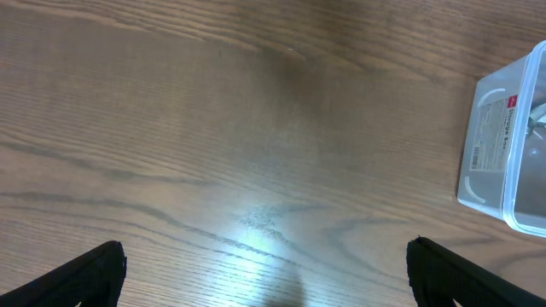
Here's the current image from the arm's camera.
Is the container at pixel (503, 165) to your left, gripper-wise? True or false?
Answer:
false
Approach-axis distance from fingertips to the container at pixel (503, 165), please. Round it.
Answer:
6 inches
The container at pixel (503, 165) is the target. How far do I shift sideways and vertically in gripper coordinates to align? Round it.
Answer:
9 inches right / 2 inches down
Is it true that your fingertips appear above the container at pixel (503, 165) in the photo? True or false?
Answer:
false
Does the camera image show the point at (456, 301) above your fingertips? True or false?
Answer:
false
